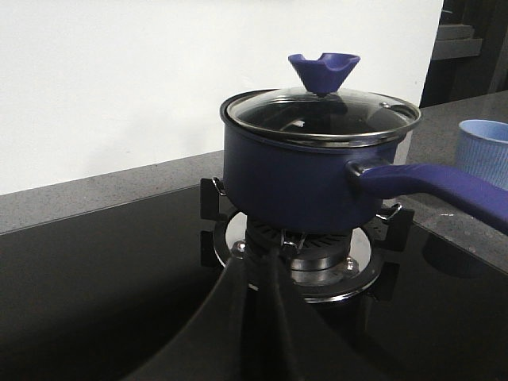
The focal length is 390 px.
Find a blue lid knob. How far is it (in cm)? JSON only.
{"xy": [323, 70], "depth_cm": 29.9}
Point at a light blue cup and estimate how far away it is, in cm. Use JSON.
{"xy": [485, 151], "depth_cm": 46.3}
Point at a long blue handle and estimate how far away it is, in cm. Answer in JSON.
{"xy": [445, 187], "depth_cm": 22.7}
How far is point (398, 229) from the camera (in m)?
0.40
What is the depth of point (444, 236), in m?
0.46
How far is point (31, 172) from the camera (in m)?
0.48
